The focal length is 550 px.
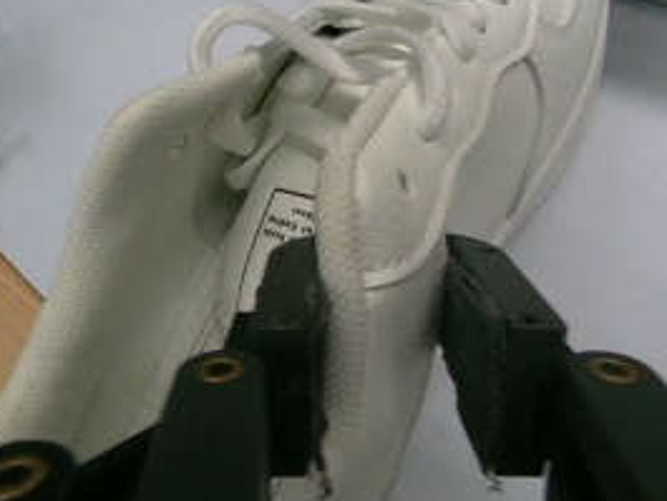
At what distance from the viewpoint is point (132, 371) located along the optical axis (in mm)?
137

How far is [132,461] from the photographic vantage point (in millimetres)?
62

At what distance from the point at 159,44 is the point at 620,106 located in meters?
0.210

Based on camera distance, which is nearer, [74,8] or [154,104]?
[154,104]

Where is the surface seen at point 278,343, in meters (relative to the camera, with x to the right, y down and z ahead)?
(-0.007, 0.012, 0.072)

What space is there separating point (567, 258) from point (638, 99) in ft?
0.231

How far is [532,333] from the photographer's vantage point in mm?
71

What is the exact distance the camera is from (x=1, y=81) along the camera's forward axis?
0.286 metres

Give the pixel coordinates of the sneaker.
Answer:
(456, 61)

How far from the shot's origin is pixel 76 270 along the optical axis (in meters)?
0.119

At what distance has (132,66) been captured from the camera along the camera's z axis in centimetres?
26.8

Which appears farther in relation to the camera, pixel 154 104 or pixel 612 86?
pixel 612 86

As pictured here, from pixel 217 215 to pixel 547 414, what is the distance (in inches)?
3.99

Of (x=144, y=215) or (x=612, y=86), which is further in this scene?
(x=612, y=86)

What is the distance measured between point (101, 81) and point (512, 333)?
258 millimetres

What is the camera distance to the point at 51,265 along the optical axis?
8.84 inches

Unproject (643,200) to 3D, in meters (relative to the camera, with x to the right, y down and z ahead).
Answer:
(0.104, -0.017, 0.182)

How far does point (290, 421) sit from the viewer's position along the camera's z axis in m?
0.073
